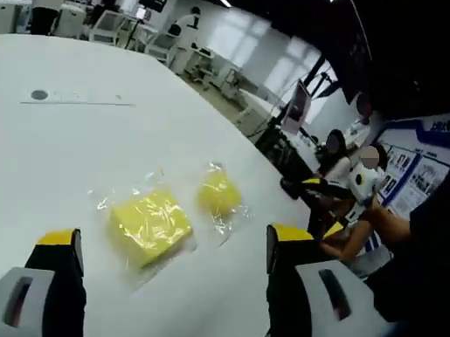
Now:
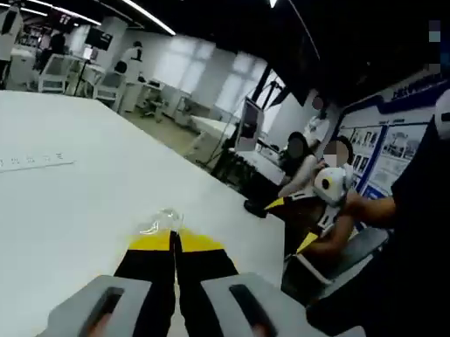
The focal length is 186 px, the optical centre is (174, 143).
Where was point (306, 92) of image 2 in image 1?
[354, 92]
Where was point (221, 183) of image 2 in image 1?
[263, 156]
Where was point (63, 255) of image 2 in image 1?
[113, 187]
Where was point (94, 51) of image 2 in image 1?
[148, 12]
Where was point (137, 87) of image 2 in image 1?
[188, 53]
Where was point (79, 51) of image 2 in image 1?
[130, 12]
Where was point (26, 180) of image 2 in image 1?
[83, 115]
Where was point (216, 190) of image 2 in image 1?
[257, 161]
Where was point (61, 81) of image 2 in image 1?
[112, 37]
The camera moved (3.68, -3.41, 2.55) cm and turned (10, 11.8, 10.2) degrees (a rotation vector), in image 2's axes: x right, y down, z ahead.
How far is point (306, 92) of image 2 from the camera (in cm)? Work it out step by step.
Same point in image 1: (354, 92)
Lens distortion: too large to triangulate
Depth ≈ 84.1 cm
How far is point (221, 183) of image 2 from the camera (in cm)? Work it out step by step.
Same point in image 1: (263, 156)
Lens distortion: too large to triangulate
Depth ≈ 67.6 cm
